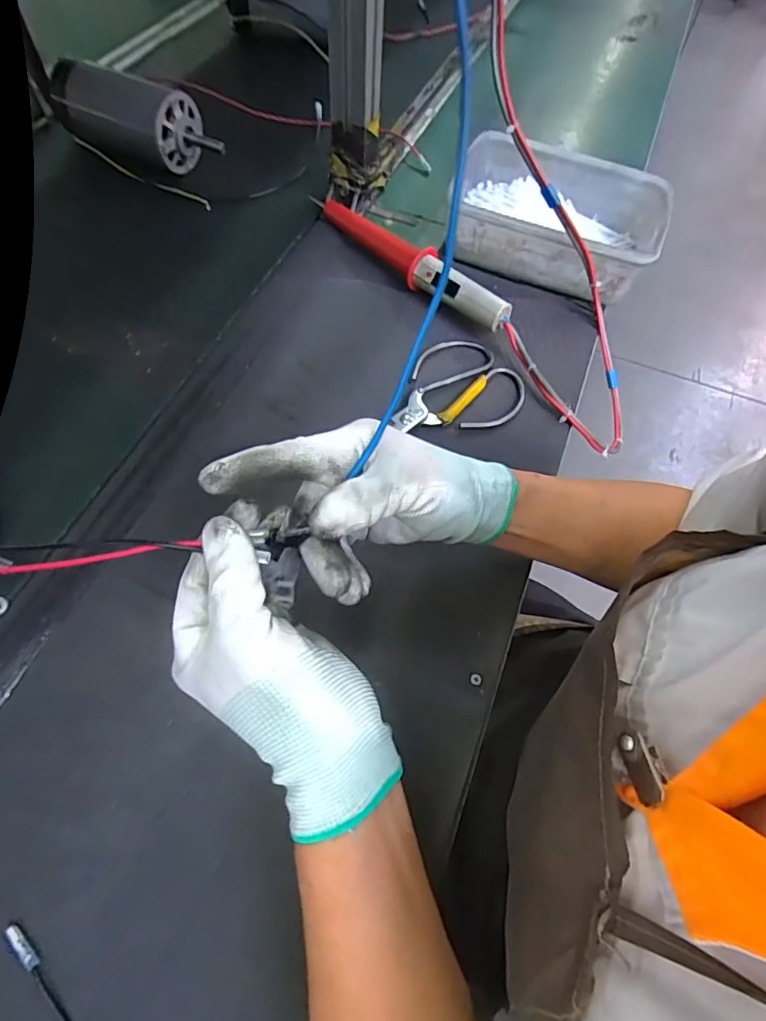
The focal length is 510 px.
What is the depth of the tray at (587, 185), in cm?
56.2
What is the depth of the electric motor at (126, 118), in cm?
61.8
